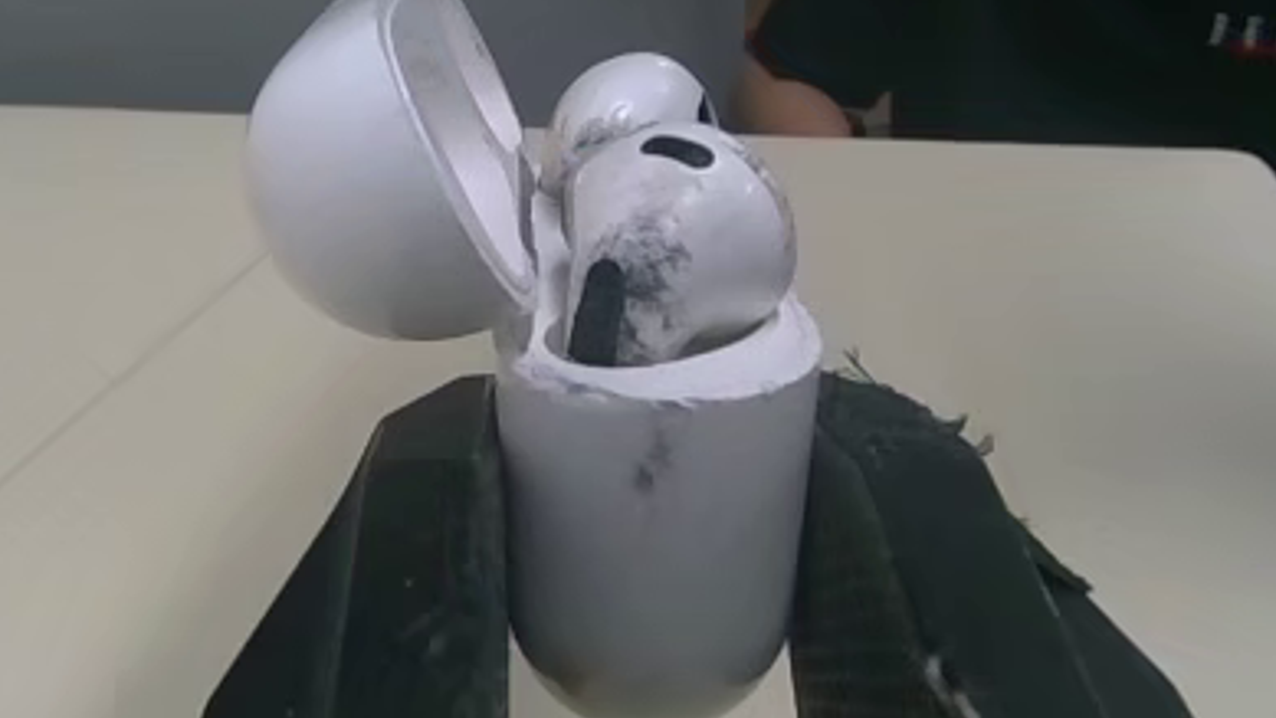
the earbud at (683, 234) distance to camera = 8 cm
